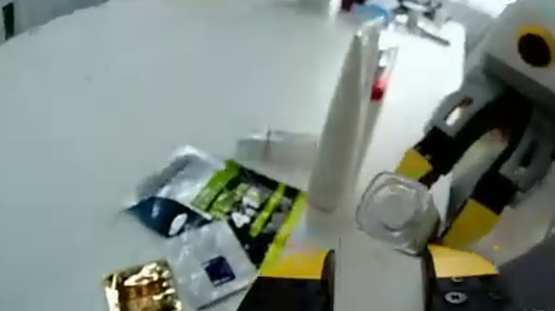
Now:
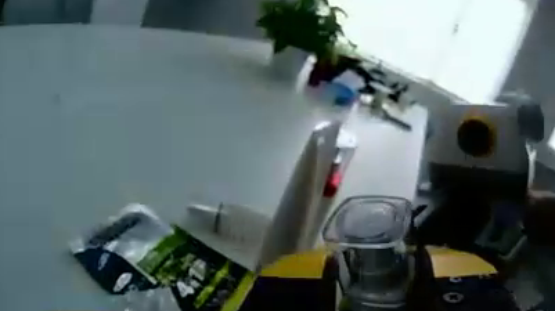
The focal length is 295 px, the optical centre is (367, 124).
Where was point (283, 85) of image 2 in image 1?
[315, 14]
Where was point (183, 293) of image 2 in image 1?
[239, 224]
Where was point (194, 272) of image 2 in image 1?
[248, 201]
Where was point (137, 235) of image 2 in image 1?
[189, 176]
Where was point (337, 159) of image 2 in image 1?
[381, 63]
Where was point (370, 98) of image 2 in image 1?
[405, 18]
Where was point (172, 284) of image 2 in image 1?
[227, 216]
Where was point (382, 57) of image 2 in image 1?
out of view
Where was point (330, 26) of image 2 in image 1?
out of view
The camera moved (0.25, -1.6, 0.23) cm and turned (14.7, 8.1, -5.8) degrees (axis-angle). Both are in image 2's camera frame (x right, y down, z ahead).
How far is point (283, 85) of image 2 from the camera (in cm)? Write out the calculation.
Match in image 1: (315, 14)
Lens distortion: too large to triangulate
Depth ≈ 95.7 cm
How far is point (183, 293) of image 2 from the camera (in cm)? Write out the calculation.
Match in image 1: (239, 224)
Lens distortion: too large to triangulate
Depth ≈ 18.3 cm
